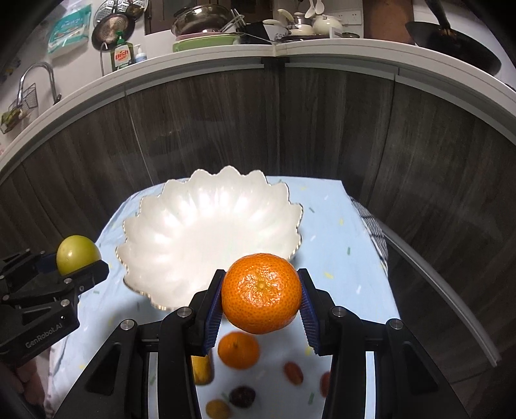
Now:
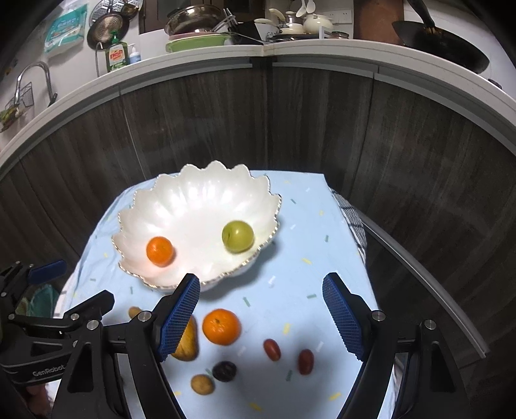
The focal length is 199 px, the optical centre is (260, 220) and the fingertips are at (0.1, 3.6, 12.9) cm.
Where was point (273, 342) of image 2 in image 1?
[295, 365]
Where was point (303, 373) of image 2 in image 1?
[325, 395]
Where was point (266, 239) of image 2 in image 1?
[288, 254]
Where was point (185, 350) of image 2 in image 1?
[199, 375]
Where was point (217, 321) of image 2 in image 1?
[234, 345]
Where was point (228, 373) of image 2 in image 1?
[246, 399]
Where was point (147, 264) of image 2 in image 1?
[155, 278]
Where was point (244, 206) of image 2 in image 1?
[261, 215]
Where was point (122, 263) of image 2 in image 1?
[127, 278]
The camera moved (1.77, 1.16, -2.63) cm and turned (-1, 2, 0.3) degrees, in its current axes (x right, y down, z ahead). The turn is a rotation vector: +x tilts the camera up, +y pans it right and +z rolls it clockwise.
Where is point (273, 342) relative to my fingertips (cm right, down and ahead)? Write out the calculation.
Same point in image 1: (295, 365)
Lens distortion: too large to triangulate
Depth by eye ≈ 20.2 cm
Right of the camera ≈ 1.6 cm
Down from the camera ≈ 14.4 cm
From the fingertips = (right, down, depth) − fingertips = (1.6, 14.4, 20.2) − (0.1, 3.6, 12.9) = (1.5, 10.8, 7.3) cm
Between the fingers? no
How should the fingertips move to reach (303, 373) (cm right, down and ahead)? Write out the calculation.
Same point in image 1: (325, 395)
Lens distortion: too large to triangulate
Depth by eye ≈ 17.4 cm
Right of the camera ≈ 5.0 cm
Down from the camera ≈ 17.5 cm
From the fingertips = (right, down, depth) − fingertips = (5.0, 17.5, 17.4) − (0.1, 3.6, 12.9) = (4.9, 13.9, 4.5) cm
Between the fingers? no
